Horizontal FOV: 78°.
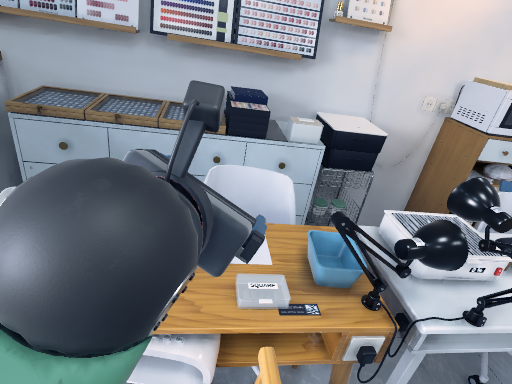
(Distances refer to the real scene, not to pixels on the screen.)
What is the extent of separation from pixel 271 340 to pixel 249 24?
144.2 centimetres

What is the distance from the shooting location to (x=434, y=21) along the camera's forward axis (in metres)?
1.726

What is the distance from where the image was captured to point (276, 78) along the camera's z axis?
176.8 centimetres

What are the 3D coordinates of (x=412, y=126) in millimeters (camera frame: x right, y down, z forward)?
(1008, -422, 2023)

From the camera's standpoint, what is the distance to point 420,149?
211.5 cm

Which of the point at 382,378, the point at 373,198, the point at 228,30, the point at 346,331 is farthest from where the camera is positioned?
the point at 373,198

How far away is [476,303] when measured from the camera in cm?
87.3

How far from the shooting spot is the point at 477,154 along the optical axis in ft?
5.780

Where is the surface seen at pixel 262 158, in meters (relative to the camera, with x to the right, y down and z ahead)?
(0.033, -0.169, 1.583)

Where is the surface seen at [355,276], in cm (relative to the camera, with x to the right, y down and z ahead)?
(24.7, 21.0, 78.1)

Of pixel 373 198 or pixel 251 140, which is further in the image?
pixel 373 198

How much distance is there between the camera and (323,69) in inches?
69.95

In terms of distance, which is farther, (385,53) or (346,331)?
(385,53)

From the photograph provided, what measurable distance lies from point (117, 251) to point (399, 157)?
227.1cm

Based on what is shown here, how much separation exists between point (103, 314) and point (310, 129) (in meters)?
1.521

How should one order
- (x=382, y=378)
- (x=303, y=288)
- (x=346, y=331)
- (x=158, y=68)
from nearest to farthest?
(x=346, y=331)
(x=303, y=288)
(x=382, y=378)
(x=158, y=68)

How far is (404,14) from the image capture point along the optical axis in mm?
1689

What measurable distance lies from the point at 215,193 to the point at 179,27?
152.3 centimetres

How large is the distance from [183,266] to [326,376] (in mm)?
1520

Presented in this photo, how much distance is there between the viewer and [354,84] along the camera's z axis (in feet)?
6.041

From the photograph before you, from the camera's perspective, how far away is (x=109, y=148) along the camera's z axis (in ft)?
4.832

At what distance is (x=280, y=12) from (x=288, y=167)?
0.778 metres

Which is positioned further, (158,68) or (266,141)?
(158,68)
